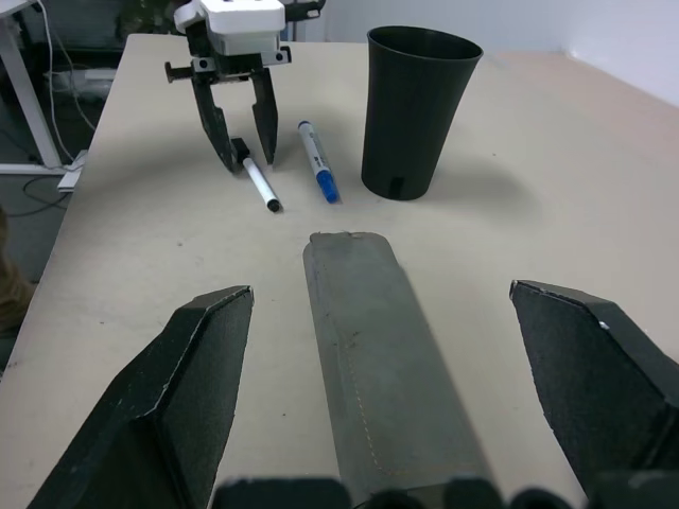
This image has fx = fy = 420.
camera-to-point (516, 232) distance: 0.314 metres
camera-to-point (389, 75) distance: 0.272 metres
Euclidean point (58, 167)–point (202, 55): 1.357 metres
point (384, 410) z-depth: 0.171 metres
